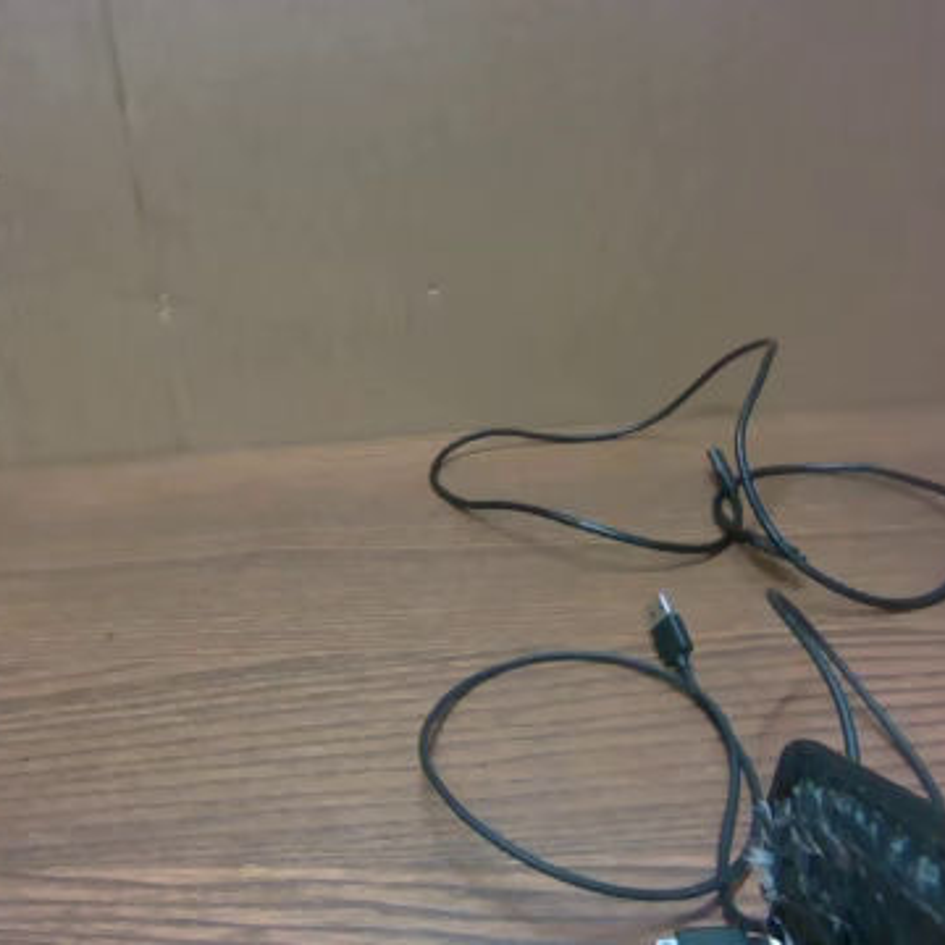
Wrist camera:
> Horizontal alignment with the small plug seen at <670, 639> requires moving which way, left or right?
right
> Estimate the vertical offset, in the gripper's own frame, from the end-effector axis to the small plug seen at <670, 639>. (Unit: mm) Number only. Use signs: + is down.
154
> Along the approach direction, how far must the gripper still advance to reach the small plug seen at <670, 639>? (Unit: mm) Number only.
240
